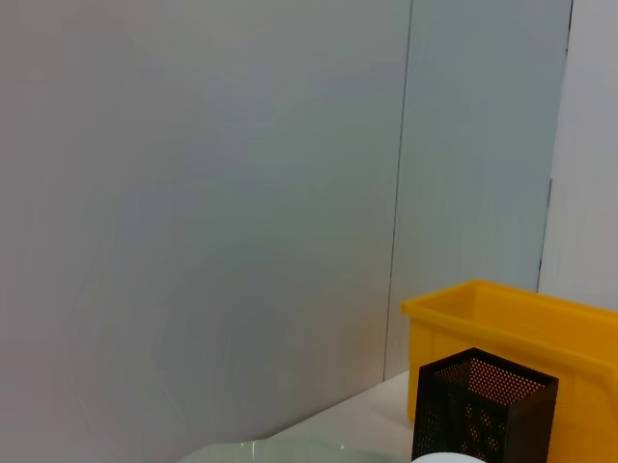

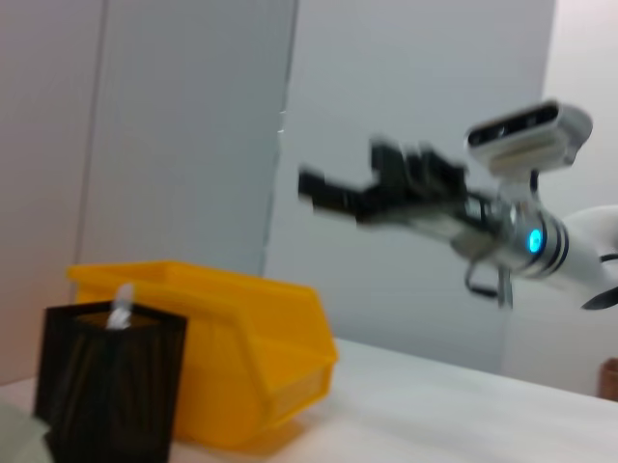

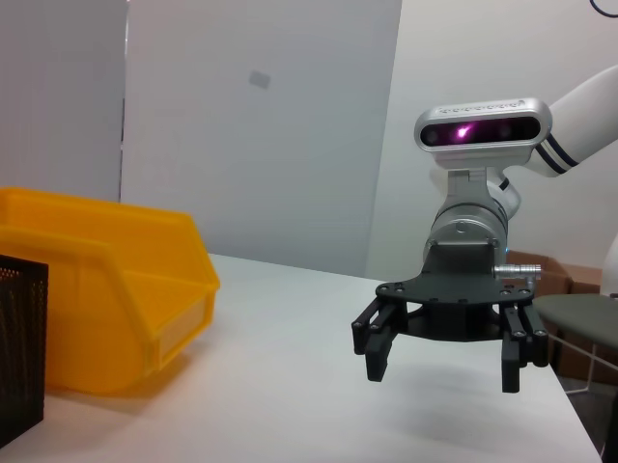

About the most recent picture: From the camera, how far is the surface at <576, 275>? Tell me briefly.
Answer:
246.8 centimetres, roughly.
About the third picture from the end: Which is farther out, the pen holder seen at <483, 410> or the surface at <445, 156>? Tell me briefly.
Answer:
The surface at <445, 156>.
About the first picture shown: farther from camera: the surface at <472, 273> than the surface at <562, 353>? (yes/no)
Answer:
yes
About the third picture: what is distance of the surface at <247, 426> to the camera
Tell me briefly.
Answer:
About 42.3 centimetres from the camera.
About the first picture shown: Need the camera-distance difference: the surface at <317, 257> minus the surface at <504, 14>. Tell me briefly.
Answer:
Around -18.1 centimetres, I think.
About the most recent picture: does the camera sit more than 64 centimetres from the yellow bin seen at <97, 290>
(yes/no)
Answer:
no
